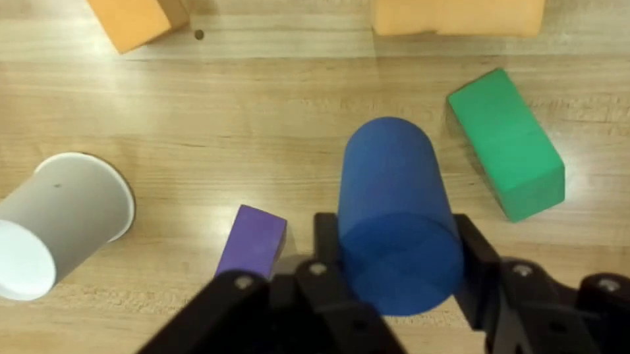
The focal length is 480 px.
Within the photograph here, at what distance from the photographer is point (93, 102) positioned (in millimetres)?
338

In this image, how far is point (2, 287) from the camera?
0.971 ft

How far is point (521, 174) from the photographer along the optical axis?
27.7cm

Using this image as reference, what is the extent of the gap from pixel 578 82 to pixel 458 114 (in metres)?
0.078

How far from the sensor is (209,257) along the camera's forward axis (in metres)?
0.381

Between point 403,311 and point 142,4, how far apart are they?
0.742 feet

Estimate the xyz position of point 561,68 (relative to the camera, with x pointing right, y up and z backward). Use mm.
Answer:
(153, 67, -306)

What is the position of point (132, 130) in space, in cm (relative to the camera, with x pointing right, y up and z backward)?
(-13.0, 3.3, -34.4)

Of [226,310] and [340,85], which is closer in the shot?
[226,310]

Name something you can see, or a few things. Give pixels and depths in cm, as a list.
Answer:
- green wedge (509, 148): 28.2 cm
- blue cylinder (394, 181): 14.7 cm

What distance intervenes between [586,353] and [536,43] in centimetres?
25.6

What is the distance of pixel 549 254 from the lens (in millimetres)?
355

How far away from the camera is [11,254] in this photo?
285 millimetres

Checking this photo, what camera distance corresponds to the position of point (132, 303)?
40.4 centimetres

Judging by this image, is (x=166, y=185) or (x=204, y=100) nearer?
(x=204, y=100)

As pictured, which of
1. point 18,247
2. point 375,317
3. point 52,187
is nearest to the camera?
point 375,317

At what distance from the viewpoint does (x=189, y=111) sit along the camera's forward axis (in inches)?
13.20

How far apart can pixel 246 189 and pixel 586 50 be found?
239mm
